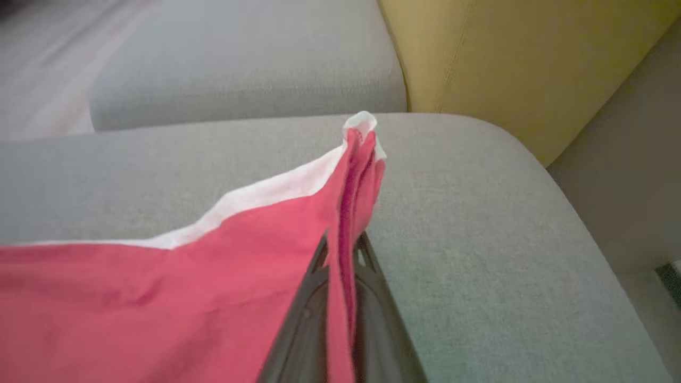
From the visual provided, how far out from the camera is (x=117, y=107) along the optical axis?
16.42 inches

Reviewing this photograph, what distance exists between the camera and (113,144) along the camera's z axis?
0.292 m

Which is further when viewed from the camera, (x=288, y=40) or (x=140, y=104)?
(x=288, y=40)

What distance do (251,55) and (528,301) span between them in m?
0.505

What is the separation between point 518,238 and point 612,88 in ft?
1.160

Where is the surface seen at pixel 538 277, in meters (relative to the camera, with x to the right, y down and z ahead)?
(0.149, 0.049, 0.194)

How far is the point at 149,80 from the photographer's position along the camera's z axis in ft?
1.386

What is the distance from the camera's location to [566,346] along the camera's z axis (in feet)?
0.547

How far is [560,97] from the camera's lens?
0.371 m

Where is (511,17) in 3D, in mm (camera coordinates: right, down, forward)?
(200, -229, 296)

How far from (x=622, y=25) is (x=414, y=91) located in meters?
0.266

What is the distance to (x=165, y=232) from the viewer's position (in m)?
0.210

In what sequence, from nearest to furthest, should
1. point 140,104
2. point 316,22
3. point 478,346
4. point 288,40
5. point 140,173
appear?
point 478,346
point 140,173
point 140,104
point 288,40
point 316,22

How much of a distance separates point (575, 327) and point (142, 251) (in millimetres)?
313

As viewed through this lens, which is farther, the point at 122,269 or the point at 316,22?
the point at 316,22

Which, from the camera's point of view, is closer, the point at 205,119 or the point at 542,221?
the point at 542,221

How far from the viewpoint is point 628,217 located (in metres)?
0.416

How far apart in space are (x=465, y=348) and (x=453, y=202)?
119 mm

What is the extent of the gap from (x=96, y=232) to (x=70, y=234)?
23mm

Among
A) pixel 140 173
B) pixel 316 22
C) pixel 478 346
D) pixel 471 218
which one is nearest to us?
pixel 478 346

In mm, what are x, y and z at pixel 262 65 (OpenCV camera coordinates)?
(-128, -241, 425)

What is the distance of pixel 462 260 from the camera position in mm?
199

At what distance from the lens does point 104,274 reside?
6.95 inches
